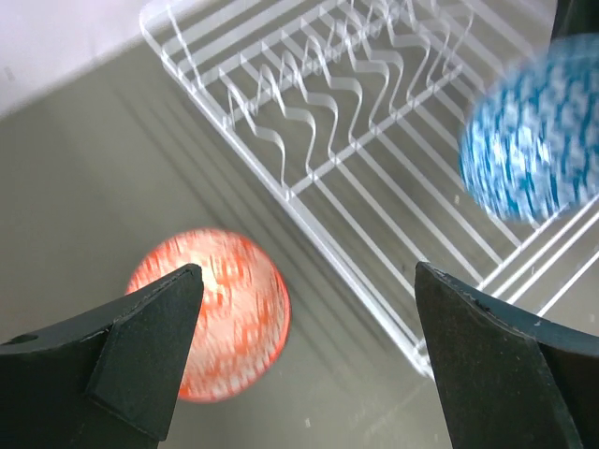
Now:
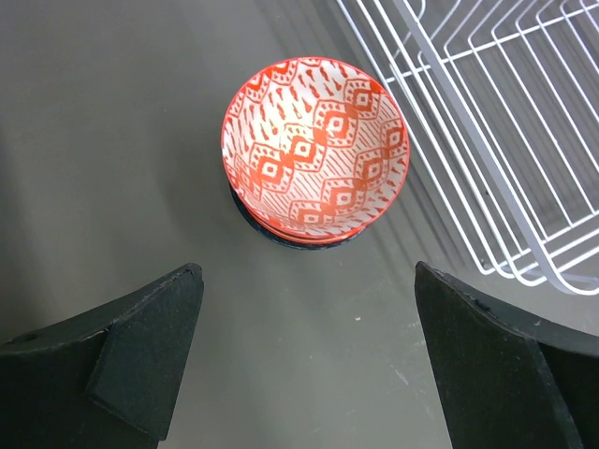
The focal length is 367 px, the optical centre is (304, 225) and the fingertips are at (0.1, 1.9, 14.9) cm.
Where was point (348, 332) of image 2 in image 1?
[302, 437]
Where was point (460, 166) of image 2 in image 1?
[371, 251]
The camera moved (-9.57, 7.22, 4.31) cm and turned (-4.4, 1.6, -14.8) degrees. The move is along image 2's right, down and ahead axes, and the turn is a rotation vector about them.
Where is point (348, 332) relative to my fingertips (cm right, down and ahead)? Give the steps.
In image 1: (302, 437)
Lens distortion: small
Without the rotation = (302, 437) rotated by (4.4, -1.6, 14.8) degrees = (244, 393)
Parallax in x = 244 - 348 = -104 px
Pixels from centre = 244 - 304 = -60 px
Depth = (focal length · move right - pixels from centre · move ahead) / parallax = (367 · (-9.57) - (-60) · 4.31) / (-104) = (-3512.19 - (-258.6)) / (-104) = -3253.59 / (-104) = 31.3 cm
Right of the camera = (x - centre x) · depth / focal length = (348 - 304) · 31.3 / 367 = 3.8 cm
Down from the camera = (y - centre y) · depth / focal length = (332 - 225) · 31.3 / 367 = 9.1 cm
From the fingertips = (right, down, depth) - fingertips = (3.8, 9.1, 31.3) - (0.1, 1.9, 14.9) = (3.7, 7.2, 16.4) cm
If I closed now, would that point be between the fingertips? no
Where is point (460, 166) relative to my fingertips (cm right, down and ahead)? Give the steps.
In image 1: (371, 251)
Lens distortion: small
Without the rotation = (371, 251) rotated by (4.4, -1.6, 14.8) degrees = (355, 238)
Parallax in x = 355 - 460 = -105 px
Pixels from centre = 355 - 304 = 51 px
Depth = (focal length · move right - pixels from centre · move ahead) / parallax = (367 · (-9.57) - 51 · 4.31) / (-105) = (-3512.19 - 219.81) / (-105) = -3732 / (-105) = 35.5 cm
Right of the camera = (x - centre x) · depth / focal length = (460 - 304) · 35.5 / 367 = 15.1 cm
Down from the camera = (y - centre y) · depth / focal length = (166 - 225) · 35.5 / 367 = -5.7 cm
From the fingertips = (right, down, depth) - fingertips = (15.1, -5.7, 35.5) - (0.1, 1.9, 14.9) = (15.0, -7.6, 20.6) cm
If I closed now, would that point be between the fingertips? no
